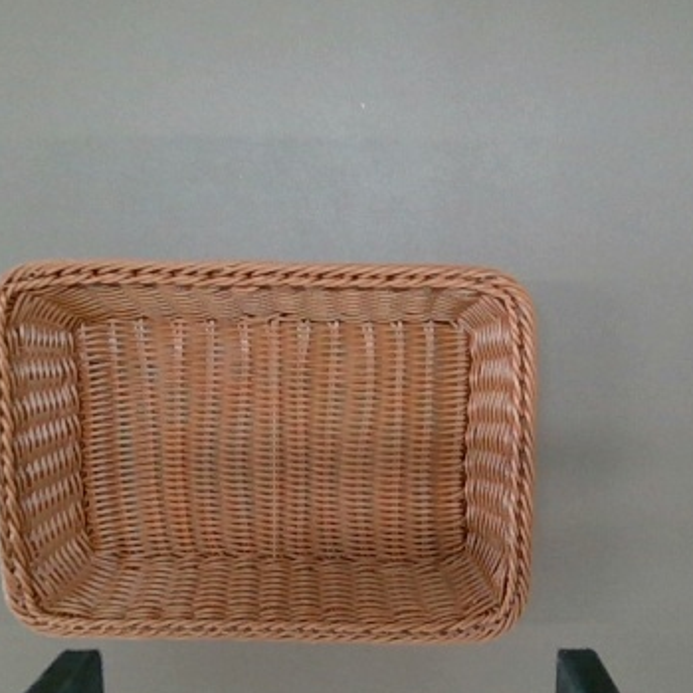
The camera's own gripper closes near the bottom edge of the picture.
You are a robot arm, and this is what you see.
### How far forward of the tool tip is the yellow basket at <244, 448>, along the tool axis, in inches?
It's 14.7 in.

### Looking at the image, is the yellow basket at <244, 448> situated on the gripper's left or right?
Left, judging by the image.

